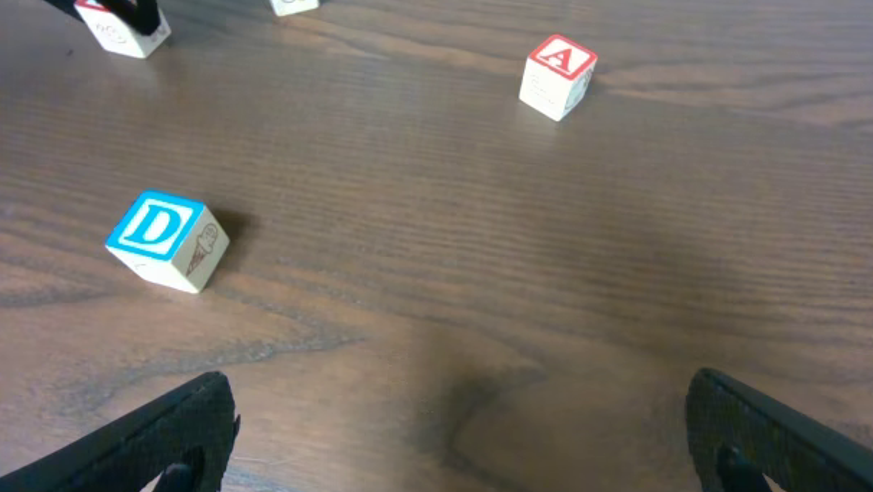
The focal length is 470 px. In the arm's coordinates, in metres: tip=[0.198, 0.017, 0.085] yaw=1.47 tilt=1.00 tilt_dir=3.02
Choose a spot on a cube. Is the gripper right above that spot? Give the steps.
Cube: pixel (166, 240)
Where the gripper would land: (443, 470)
Offset right in the picture ≈ -0.115 m
Offset up in the picture ≈ 0.079 m
Picture right, in the arm's axes = (cos(yaw), sin(yaw)) = (cos(1.47), sin(1.47)) = (0.101, 0.995)
Picture up, in the arm's axes = (-sin(yaw), cos(yaw)) = (-0.995, 0.101)
Move = offset right * picture right + offset up * picture up = -0.115 * (0.101, 0.995) + 0.079 * (-0.995, 0.101) = (-0.090, -0.106) m
Goal = tip + move = (0.198, 0.017) + (-0.090, -0.106) = (0.108, -0.089) m
Length of the move = sqrt((-0.090)^2 + (-0.106)^2) = 0.139 m
Lined up (within 0.02 m)? 0.139 >= 0.02, so no
